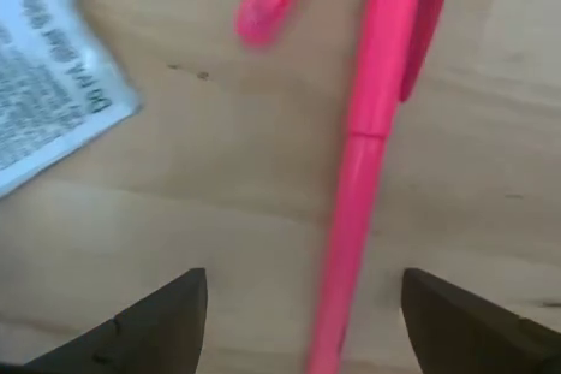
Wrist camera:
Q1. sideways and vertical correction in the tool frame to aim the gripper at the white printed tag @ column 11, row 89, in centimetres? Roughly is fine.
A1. 8 cm to the left, 5 cm up

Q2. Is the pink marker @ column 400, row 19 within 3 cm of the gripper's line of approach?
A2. No

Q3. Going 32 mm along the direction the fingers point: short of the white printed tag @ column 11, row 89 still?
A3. No

